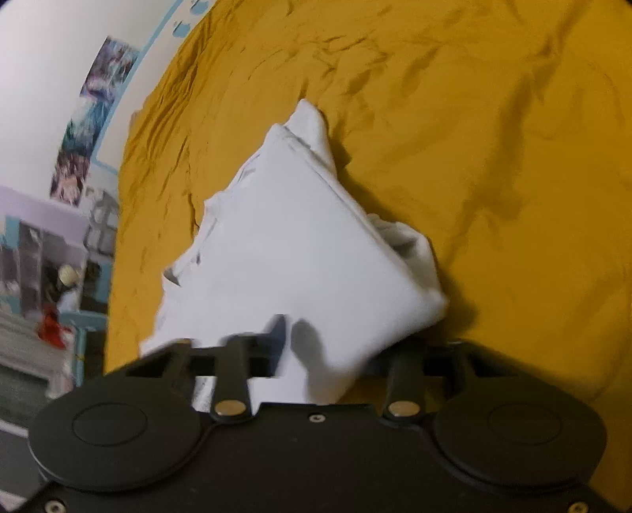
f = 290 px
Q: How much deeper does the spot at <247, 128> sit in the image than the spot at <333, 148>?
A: 18.1 centimeters
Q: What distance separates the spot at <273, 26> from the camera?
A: 57.6 centimeters
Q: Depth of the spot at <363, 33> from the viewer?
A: 24.9 centimeters
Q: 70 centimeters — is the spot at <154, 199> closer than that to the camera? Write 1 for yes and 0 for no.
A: 0
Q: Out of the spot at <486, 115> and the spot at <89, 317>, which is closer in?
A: the spot at <486, 115>
